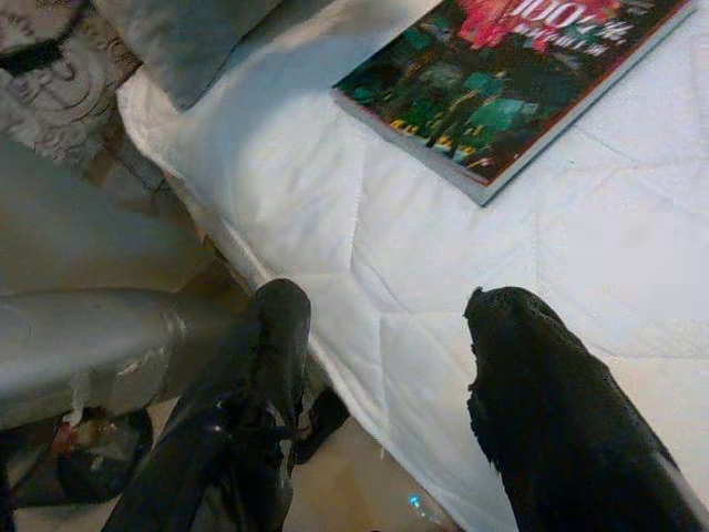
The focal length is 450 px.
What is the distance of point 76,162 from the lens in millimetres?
512

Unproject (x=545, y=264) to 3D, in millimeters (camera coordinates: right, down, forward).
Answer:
(100, 1, 234)

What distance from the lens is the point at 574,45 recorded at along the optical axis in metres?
0.282

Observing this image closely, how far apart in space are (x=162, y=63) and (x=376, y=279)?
0.280 metres

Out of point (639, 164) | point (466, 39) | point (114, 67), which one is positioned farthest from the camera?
point (114, 67)

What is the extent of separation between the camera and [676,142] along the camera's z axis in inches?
9.55

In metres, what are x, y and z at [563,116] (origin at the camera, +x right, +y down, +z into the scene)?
(0.123, -0.085, 0.263)

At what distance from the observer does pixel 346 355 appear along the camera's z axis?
290 mm

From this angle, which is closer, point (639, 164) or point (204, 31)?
point (639, 164)

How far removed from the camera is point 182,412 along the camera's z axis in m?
0.064

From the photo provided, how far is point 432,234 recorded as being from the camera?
10.26 inches

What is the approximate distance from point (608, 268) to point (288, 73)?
0.266 metres

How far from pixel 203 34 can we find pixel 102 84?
151mm

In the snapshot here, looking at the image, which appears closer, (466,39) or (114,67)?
(466,39)

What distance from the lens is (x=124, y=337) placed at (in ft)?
1.081

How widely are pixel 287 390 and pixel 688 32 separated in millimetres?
333

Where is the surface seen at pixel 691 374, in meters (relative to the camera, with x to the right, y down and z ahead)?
(0.149, 0.050, 0.196)

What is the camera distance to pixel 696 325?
0.665ft

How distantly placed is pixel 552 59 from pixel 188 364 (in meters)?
0.361

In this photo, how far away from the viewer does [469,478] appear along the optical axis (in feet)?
0.800

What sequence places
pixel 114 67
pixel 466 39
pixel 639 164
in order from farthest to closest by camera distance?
pixel 114 67 → pixel 466 39 → pixel 639 164

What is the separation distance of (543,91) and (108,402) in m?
0.375

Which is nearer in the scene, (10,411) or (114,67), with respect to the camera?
(10,411)
